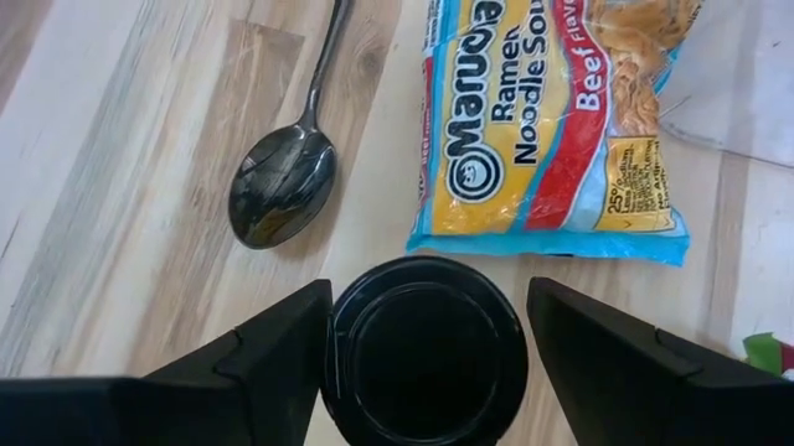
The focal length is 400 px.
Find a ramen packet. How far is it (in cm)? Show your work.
Location: (544, 175)
Opposite edges: (423, 118), (658, 130)
Size in pixels = √((658 - 423)² + (130 - 118)²) = 235 px
Physical size ≈ 9.5 cm
Distance from the camera = focal length · physical size / size in pixels = 400 · 9.5 / 235 = 16.2 cm
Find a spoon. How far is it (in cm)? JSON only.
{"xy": [282, 185], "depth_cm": 16.4}
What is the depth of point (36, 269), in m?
0.18
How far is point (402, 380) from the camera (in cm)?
8.5
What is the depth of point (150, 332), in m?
0.18
